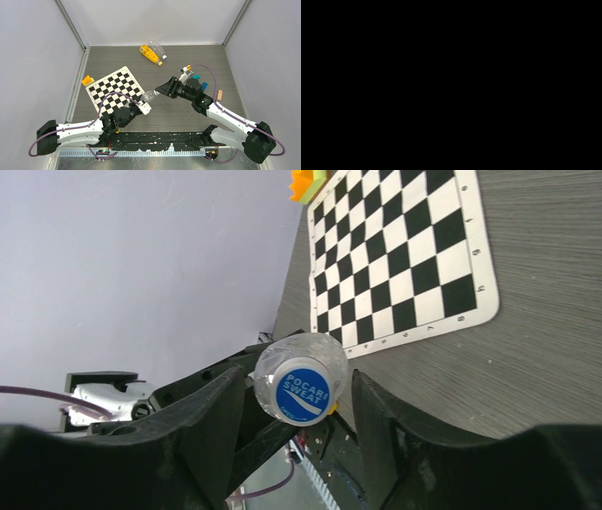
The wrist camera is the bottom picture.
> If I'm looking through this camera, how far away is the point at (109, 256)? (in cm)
62.6
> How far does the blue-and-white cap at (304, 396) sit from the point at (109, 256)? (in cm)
66.1
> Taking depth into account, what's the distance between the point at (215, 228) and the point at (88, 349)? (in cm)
38.9
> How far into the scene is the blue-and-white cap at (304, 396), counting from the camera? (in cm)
13.7
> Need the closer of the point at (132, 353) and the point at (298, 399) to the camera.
point at (298, 399)
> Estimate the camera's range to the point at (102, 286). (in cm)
64.0
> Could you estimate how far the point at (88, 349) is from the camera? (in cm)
67.4
